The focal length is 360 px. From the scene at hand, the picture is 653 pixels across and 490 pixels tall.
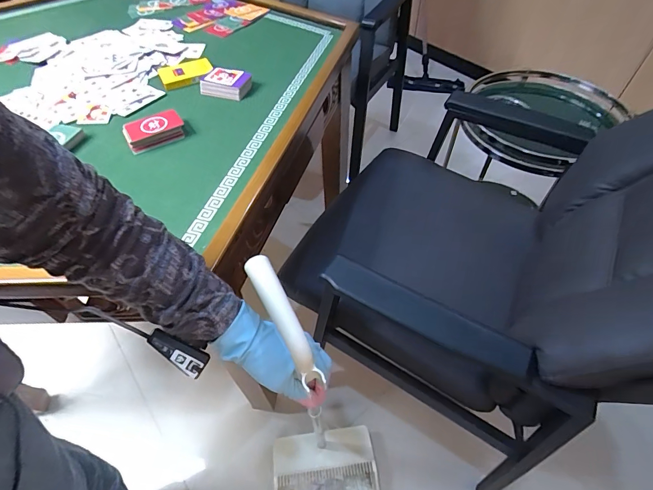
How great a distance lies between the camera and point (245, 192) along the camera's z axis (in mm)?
543

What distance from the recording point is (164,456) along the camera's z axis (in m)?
1.038

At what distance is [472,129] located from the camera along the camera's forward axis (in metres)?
1.007

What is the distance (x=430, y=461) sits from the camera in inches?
38.11

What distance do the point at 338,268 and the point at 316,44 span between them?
1.898 feet

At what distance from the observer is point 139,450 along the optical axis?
1049 millimetres

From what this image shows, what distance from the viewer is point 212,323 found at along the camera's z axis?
384 mm

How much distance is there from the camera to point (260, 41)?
842 millimetres

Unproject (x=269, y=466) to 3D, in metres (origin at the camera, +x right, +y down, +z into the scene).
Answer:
(-0.156, 0.610, 0.993)

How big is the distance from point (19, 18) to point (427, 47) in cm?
202.6

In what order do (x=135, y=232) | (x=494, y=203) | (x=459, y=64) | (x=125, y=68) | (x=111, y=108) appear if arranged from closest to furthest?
(x=135, y=232)
(x=111, y=108)
(x=125, y=68)
(x=494, y=203)
(x=459, y=64)

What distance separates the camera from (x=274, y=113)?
2.222 ft

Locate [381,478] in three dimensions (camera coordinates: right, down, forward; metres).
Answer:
(0.146, 0.618, 0.953)

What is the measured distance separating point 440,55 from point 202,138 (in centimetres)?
200.5

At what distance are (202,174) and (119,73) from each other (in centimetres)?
37.9

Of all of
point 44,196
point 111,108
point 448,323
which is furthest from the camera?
point 111,108

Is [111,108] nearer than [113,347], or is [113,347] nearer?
[111,108]

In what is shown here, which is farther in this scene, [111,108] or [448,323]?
[111,108]

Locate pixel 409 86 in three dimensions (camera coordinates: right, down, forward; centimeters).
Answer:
(48.5, -92.9, 211.5)

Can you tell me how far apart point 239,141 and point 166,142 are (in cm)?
12.4

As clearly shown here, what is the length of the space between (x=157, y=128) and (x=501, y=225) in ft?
2.494

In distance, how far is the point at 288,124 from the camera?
647 millimetres

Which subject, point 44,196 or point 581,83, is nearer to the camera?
point 44,196
